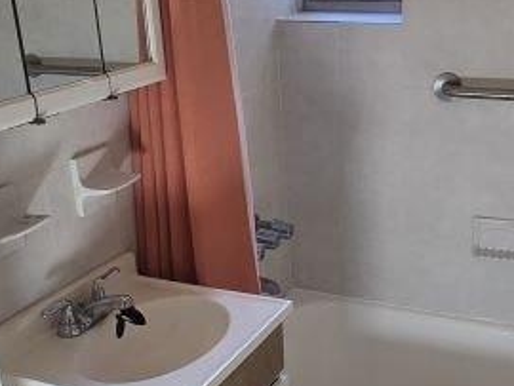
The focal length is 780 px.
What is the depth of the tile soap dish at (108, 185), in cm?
169.3
